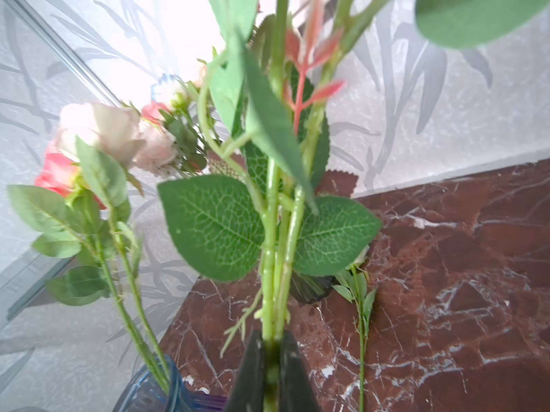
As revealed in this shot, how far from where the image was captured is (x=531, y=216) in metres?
0.348

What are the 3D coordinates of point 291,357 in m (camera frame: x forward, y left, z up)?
(0.075, -0.005, -0.046)

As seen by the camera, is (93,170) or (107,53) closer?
(93,170)

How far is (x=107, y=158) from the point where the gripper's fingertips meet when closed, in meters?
0.197

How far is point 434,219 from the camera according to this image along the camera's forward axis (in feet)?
1.424

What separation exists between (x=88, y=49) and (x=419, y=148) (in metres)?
0.890

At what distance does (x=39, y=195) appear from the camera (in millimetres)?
240

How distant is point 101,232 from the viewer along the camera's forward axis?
263 mm

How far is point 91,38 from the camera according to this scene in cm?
60.8

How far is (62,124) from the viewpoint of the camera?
202 mm

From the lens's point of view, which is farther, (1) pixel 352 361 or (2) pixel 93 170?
(1) pixel 352 361

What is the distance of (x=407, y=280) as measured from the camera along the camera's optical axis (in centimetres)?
38.8

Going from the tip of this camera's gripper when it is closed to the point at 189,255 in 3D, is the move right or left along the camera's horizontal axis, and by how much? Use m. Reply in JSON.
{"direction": "left", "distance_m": 0.024}

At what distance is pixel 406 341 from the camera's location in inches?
13.09

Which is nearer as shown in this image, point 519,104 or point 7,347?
point 519,104

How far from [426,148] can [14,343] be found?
3.314 ft

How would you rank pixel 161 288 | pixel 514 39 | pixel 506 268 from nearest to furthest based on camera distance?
1. pixel 506 268
2. pixel 514 39
3. pixel 161 288

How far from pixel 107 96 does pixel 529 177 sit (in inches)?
40.50

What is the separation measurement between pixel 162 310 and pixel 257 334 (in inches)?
32.39

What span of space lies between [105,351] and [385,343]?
2.401ft

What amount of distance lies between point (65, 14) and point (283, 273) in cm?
88.9

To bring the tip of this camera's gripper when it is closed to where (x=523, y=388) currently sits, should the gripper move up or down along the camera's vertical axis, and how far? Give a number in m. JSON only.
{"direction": "down", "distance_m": 0.126}

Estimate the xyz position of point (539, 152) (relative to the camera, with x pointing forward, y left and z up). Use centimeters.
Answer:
(40.7, -44.5, 8.5)

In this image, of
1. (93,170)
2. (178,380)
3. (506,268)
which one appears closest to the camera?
(93,170)

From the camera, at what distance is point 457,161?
48.3cm

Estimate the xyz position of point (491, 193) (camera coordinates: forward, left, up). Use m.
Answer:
(0.404, -0.365, 0.019)

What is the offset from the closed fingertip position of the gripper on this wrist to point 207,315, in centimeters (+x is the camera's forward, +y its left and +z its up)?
(54.2, 18.4, -23.2)
